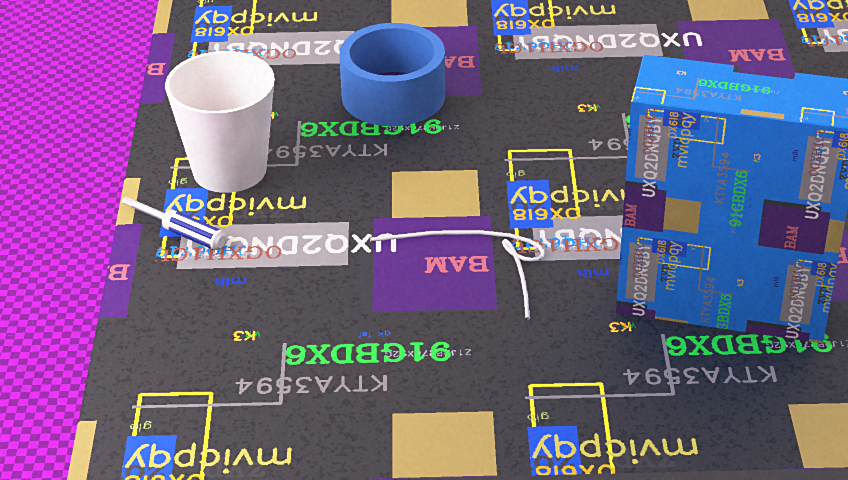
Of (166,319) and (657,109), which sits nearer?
(657,109)

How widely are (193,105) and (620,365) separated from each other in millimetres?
439

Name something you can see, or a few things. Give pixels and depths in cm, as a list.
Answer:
- screwdriver (184, 225): 140.4 cm

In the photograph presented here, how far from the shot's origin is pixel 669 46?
1621mm

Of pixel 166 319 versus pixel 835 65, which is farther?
pixel 835 65

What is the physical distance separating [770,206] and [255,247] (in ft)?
1.386

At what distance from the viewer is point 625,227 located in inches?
50.43

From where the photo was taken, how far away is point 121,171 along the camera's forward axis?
2.617 metres

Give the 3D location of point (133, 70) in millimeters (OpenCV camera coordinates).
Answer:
(-476, -278, 2825)

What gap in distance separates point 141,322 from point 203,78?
0.788 feet

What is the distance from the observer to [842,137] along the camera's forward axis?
118.5 centimetres

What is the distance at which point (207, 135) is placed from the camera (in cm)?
141.3

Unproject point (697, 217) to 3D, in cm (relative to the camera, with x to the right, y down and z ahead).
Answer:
(20.0, -1.6, 125.9)

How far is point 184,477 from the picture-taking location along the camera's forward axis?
3.983ft

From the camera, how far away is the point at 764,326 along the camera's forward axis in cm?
130.9

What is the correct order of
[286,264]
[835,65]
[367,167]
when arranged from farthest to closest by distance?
[835,65] > [367,167] > [286,264]

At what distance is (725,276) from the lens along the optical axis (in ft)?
4.224

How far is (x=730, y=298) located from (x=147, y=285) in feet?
1.499
